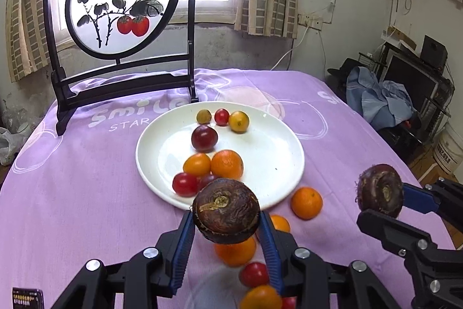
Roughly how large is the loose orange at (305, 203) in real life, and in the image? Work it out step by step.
Physical span: about 4.3 cm
Endpoints: (294, 215), (318, 191)
Span in pixels = sqrt((318 - 294)^2 + (215 - 191)^2) = 34 px
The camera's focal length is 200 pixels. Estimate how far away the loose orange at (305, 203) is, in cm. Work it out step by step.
Distance = focal length * physical span / span in pixels = 200 * 4.3 / 34 = 25.3 cm
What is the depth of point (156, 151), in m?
0.300
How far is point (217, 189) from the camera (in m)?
0.118
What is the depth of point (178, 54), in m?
0.379
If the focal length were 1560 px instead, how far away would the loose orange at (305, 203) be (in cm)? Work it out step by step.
Distance = focal length * physical span / span in pixels = 1560 * 4.3 / 34 = 197.3 cm
